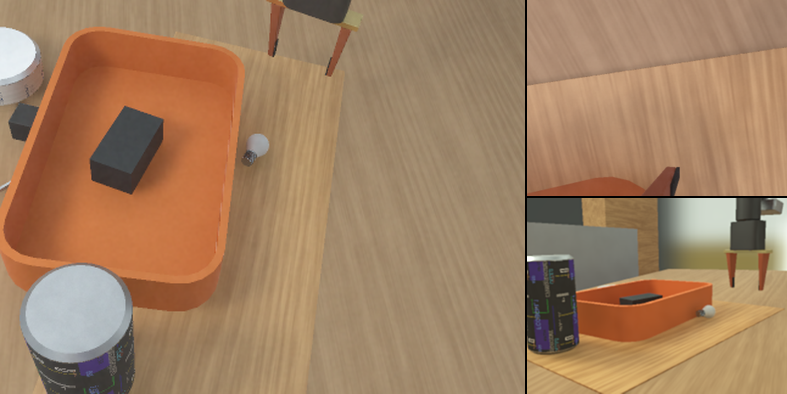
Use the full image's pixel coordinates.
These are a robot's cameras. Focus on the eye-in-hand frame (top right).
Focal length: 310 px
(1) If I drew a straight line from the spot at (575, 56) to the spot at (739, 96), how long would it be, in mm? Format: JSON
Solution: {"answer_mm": 104}
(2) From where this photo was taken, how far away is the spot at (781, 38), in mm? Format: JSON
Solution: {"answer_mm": 174}
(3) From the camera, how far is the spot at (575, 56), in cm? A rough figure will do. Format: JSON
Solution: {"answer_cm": 20}
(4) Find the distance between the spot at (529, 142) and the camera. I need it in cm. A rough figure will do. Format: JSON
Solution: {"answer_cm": 22}
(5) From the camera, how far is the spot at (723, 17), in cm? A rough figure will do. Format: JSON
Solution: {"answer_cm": 18}
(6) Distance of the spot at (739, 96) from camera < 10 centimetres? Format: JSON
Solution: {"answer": false}
